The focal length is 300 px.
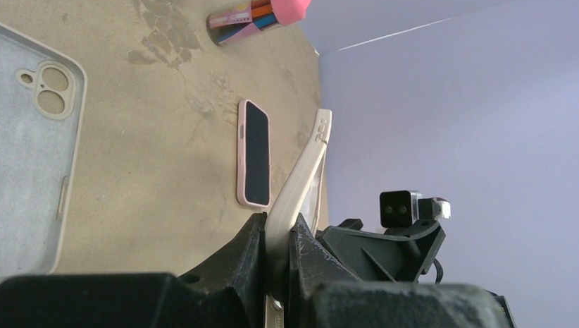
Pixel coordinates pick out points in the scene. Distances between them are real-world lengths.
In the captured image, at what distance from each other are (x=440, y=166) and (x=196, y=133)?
57.9 cm

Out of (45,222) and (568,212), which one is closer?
(45,222)

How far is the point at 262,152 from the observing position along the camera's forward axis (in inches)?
17.94

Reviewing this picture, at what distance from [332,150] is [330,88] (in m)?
0.185

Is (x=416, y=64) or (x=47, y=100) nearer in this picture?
(x=47, y=100)

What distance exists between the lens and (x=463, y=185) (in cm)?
66.8

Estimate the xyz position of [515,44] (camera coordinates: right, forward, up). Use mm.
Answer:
(521, 685, 275)

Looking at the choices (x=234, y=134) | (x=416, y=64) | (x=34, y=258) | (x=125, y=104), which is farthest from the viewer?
(x=416, y=64)

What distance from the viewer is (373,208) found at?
743 mm

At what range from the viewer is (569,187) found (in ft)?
1.926

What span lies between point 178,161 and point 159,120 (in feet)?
0.146

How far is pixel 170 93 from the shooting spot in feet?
1.028

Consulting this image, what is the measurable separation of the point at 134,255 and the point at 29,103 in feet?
0.436

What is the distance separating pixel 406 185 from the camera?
28.38 inches

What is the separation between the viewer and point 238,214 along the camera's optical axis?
39.7 centimetres

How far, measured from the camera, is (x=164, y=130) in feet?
0.983

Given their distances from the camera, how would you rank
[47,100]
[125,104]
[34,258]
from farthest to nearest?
[125,104], [47,100], [34,258]

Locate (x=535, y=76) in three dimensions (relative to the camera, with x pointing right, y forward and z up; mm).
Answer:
(543, 654, 193)

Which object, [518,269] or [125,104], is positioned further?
[518,269]

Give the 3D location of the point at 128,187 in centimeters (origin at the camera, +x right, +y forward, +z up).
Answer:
(-13.4, 25.4, -1.9)

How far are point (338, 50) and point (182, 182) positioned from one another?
71.1 centimetres

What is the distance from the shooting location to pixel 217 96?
0.390m

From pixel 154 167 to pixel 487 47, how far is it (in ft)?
2.585
